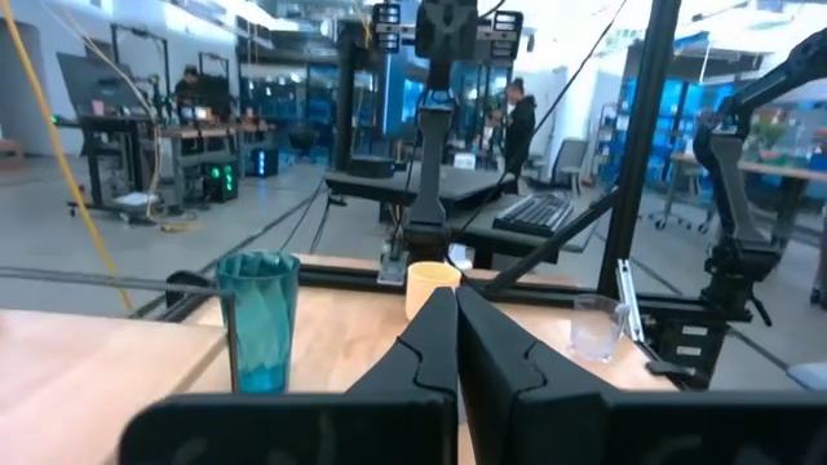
Relative to the TCP, is the shared teal tumbler off to the right? True or false?
False.
How much more must the gripper move forward for its fingers to be level with the shared teal tumbler (cm)? A rough figure will do. Tell me briefly.
Around 30 centimetres forward.
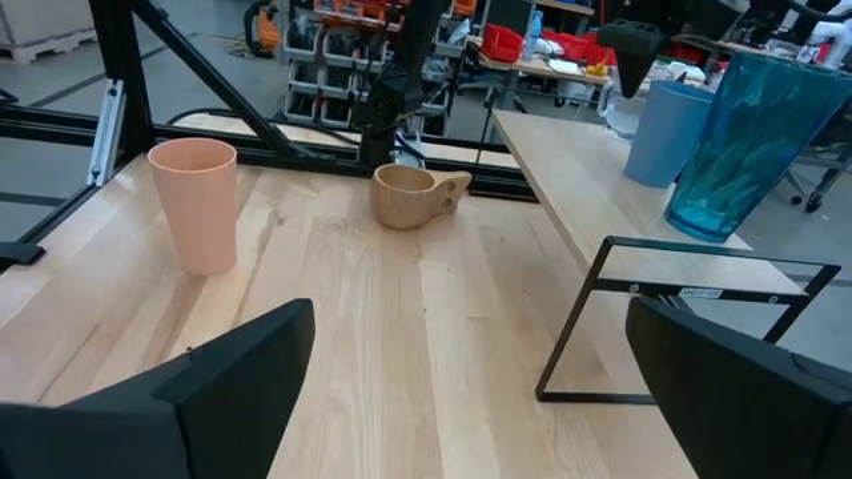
Relative to the TCP, is the orange cup off to the right? True or false?
False.
How much more must the gripper move forward for its fingers to be level with the orange cup (cm)? A rough figure will do. Tell me briefly.
Around 30 centimetres forward.
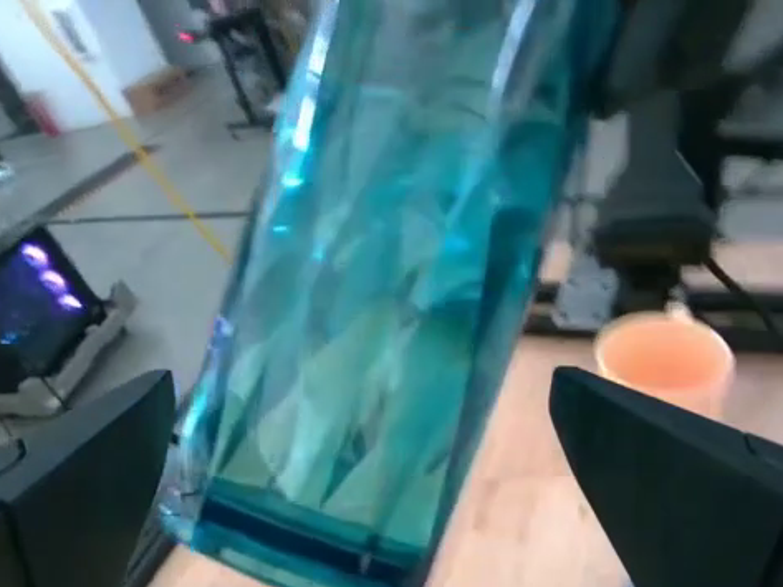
Relative to the TCP, is the tall translucent teal tumbler off to the right? True or false?
True.
How much more must the gripper move forward for its fingers to be level with the tall translucent teal tumbler (cm)? A rough figure will do. Tell me briefly.
Around 3 centimetres forward.
